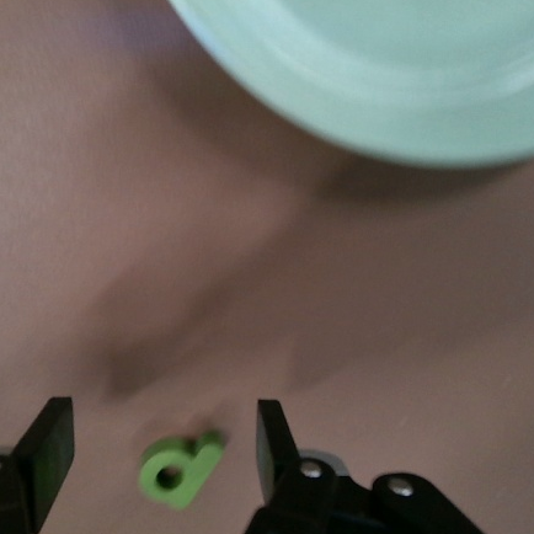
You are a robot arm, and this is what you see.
Compute the x-y correction (end-effector frame, no approach) needed to point the gripper at the green plate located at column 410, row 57. (Unit: centimeters) A rough figure will do. Count left and down as positive.
Answer: (-8, -12)
